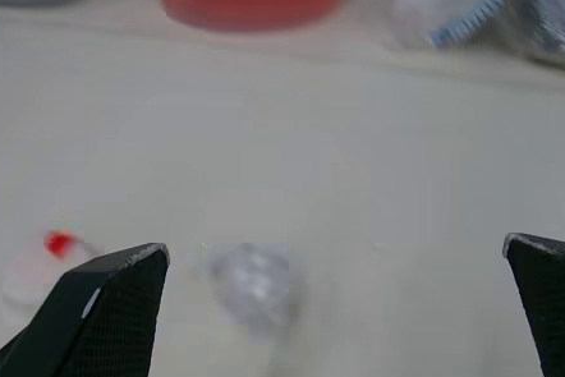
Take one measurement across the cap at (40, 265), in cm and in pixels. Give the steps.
Physical size ≈ 3.9 cm
Opposite edges: (4, 298), (76, 235)
Apparent size = √((76 − 4)² + (298 − 235)²) = 96 px
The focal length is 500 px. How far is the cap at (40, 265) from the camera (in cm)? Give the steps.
Depth = focal length × physical size ÷ apparent size = 500 × 3.9 ÷ 96 = 20.3 cm
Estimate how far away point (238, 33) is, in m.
0.384
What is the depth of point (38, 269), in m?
0.211
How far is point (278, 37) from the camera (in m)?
0.387
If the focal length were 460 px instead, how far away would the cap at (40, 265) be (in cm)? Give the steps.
Depth = focal length × physical size ÷ apparent size = 460 × 3.9 ÷ 96 = 18.7 cm
